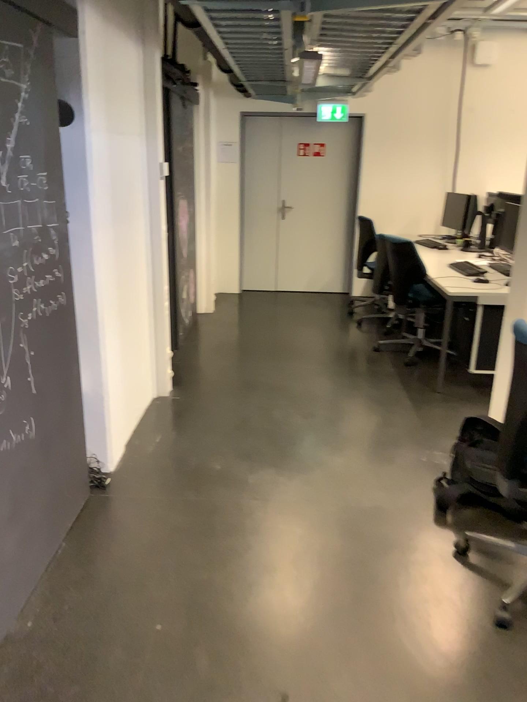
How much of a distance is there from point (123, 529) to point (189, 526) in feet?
0.93

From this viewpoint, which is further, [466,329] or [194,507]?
[466,329]

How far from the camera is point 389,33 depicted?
302 centimetres

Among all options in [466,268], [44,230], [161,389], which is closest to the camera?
[44,230]

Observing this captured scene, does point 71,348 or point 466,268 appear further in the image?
point 466,268

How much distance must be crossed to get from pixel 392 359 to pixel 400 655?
2.97 meters

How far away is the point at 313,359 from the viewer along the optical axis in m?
4.68

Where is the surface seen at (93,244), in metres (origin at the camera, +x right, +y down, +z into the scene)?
(-0.75, -0.44, 2.61)

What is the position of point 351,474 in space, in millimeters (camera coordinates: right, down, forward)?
(461, 681, 3035)

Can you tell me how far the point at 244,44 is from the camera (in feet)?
10.5

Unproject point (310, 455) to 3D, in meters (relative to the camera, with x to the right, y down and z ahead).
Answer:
(0.26, 0.62, 3.22)

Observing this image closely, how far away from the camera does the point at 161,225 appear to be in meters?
3.79

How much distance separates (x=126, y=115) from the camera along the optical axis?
3053 mm

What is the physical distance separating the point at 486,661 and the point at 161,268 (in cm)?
284

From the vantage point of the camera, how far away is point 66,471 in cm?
245

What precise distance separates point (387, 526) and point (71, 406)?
148cm

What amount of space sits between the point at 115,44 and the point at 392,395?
2699mm

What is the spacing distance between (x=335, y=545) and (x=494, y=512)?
79 cm

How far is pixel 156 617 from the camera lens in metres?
2.07

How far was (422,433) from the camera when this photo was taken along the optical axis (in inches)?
138

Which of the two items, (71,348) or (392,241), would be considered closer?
(71,348)

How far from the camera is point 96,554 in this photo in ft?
7.84

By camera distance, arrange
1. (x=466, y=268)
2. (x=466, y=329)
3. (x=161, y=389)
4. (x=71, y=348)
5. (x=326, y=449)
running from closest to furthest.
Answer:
(x=71, y=348) → (x=326, y=449) → (x=161, y=389) → (x=466, y=329) → (x=466, y=268)
